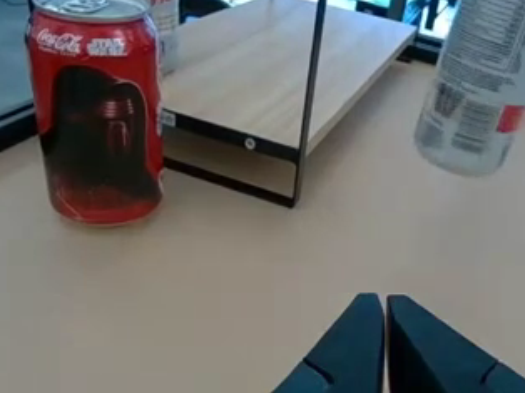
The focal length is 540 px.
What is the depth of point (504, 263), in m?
0.363
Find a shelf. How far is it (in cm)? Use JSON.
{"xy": [278, 67], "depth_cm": 47.3}
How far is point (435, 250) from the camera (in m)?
0.363
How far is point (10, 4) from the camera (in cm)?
285.7
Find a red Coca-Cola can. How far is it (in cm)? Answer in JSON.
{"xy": [97, 107], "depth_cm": 27.0}
